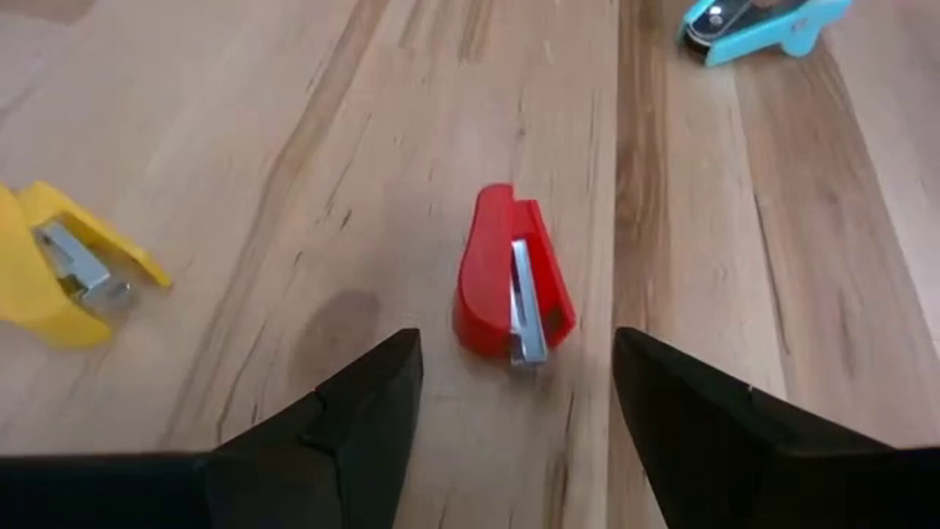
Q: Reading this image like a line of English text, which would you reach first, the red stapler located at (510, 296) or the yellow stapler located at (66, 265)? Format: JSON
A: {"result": "the yellow stapler"}
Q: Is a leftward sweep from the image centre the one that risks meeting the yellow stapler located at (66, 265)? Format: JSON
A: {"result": "yes"}
